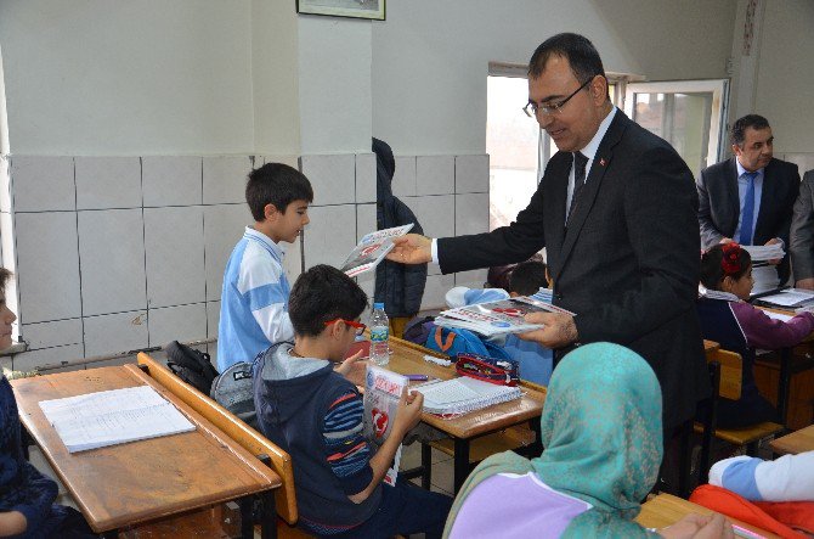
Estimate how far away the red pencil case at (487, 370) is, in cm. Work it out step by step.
Opposite edges: (454, 363), (518, 376)
Physical span: about 24.5 cm
Apparent span = sqrt((518 - 454)^2 + (376 - 363)^2) = 65 px
Focal length: about 750 px
Depth = focal length * physical span / apparent span = 750 * 24.5 / 65 = 282.7 cm
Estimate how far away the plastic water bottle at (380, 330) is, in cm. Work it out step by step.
Opposite edges: (379, 302), (379, 366)
Physical span: about 26.2 cm
Apparent span = 366 - 302 = 64 px
Depth = focal length * physical span / apparent span = 750 * 26.2 / 64 = 307.0 cm
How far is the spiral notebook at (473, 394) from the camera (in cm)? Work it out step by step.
Opposite edges: (423, 403), (520, 387)
Physical span: about 34.1 cm
Apparent span = sqrt((520 - 423)^2 + (403 - 387)^2) = 98 px
Depth = focal length * physical span / apparent span = 750 * 34.1 / 98 = 261.0 cm
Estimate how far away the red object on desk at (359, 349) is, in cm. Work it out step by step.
Opposite edges: (345, 354), (369, 352)
Physical span: about 10.3 cm
Apparent span = sqrt((369 - 345)^2 + (354 - 352)^2) = 24 px
Depth = focal length * physical span / apparent span = 750 * 10.3 / 24 = 321.9 cm
